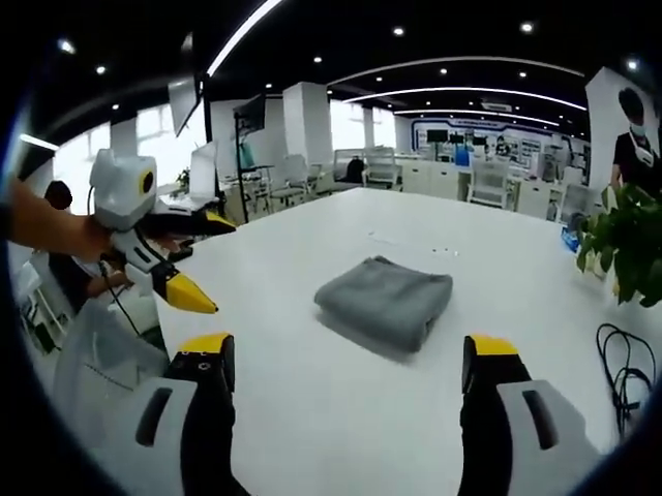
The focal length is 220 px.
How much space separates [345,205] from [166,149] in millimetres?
4334

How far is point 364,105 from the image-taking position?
599.2cm

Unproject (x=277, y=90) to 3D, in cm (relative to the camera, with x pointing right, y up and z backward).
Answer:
(-165.9, 383.2, -440.7)

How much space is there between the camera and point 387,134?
633.8 cm

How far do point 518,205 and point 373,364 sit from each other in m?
2.760

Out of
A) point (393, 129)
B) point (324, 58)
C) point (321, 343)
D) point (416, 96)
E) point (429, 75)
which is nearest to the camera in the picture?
point (321, 343)

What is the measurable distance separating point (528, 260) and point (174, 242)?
76.9 cm

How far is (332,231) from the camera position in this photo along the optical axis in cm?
70.2

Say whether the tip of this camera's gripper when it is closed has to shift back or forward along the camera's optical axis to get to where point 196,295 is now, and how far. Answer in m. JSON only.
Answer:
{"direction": "forward", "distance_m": 0.030}

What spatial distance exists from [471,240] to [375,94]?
6353mm

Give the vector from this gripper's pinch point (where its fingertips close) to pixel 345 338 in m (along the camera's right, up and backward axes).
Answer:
(-0.007, -0.092, -0.179)

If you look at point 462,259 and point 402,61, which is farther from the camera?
point 402,61

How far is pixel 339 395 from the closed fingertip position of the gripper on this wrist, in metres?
0.160

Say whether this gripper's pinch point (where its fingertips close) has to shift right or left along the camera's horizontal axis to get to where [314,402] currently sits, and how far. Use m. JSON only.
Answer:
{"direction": "left", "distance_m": 0.045}

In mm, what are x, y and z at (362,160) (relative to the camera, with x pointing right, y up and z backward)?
(308, 1264, -3269)

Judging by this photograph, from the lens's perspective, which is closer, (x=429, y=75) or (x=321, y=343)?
(x=321, y=343)

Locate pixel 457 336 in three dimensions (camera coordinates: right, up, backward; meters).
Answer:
(0.176, -0.147, -0.279)

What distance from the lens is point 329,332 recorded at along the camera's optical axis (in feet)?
1.050

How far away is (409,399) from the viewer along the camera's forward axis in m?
0.200

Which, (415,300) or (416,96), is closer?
(415,300)

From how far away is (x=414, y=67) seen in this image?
11.808 ft

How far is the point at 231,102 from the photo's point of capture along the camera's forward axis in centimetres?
395.2

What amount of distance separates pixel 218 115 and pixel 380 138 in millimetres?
4703

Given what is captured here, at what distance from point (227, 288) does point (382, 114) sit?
721.5 cm

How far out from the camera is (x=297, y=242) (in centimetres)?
64.4

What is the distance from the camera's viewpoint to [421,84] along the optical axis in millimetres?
4405

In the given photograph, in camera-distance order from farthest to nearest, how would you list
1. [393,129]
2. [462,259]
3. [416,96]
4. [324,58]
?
[393,129] → [416,96] → [324,58] → [462,259]
